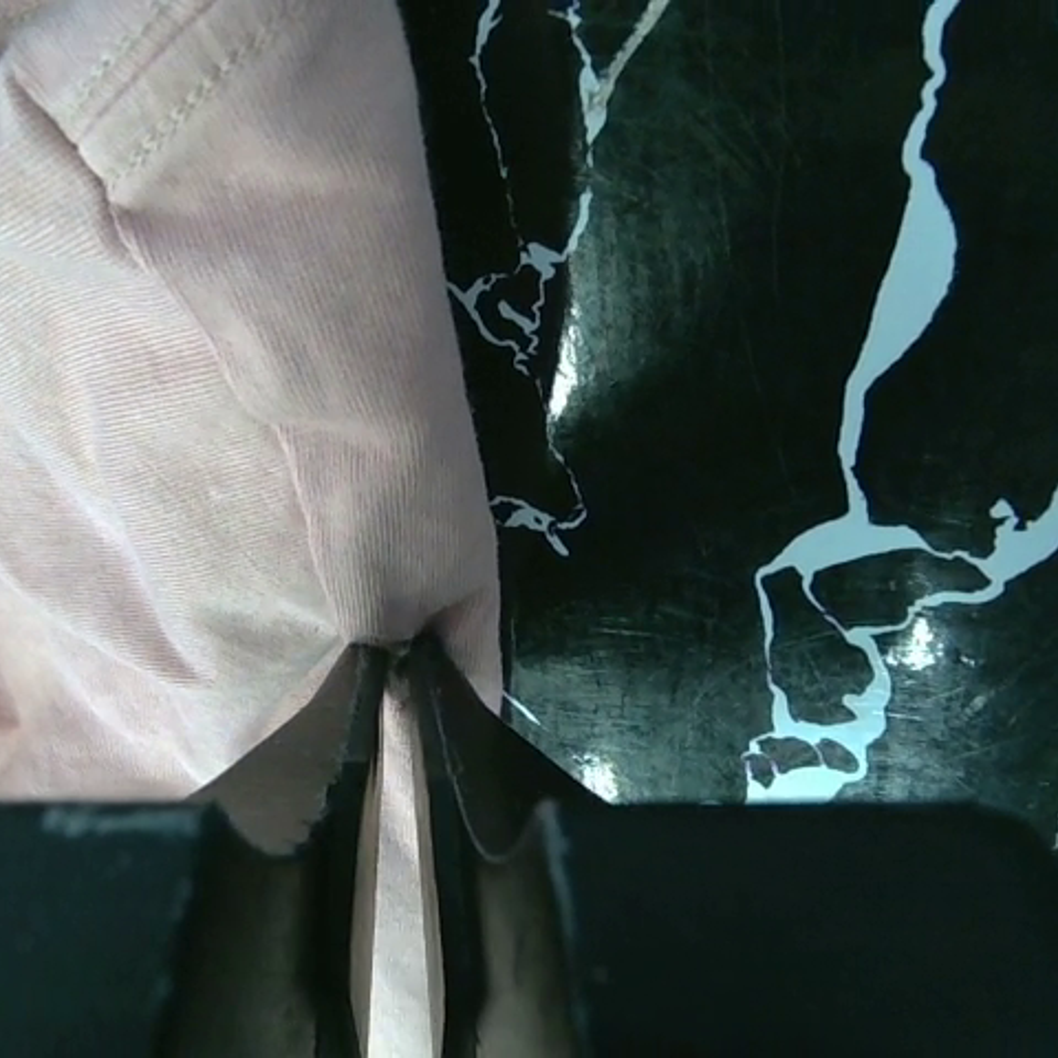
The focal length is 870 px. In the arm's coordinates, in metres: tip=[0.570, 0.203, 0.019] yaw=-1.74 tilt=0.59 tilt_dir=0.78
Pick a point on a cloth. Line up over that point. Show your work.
Cloth: at (76, 364)
Where the gripper would land: (414, 629)
Error right in the image ~ -0.038 m
Error up in the image ~ 0.053 m
Image right, in the arm's axes = (cos(yaw), sin(yaw)) = (cos(-1.74), sin(-1.74)) = (-0.168, -0.986)
Image up, in the arm's axes = (-sin(yaw), cos(yaw)) = (0.986, -0.168)
Move = error right * image right + error up * image up = -0.038 * (-0.168, -0.986) + 0.053 * (0.986, -0.168) = (0.059, 0.029) m
New position = tip + move = (0.570, 0.203) + (0.059, 0.029) = (0.629, 0.232) m
Length of the move = sqrt(0.059**2 + 0.029**2) = 0.066 m
Already lined up (within 0.02 m)? 0.066 >= 0.02, so no
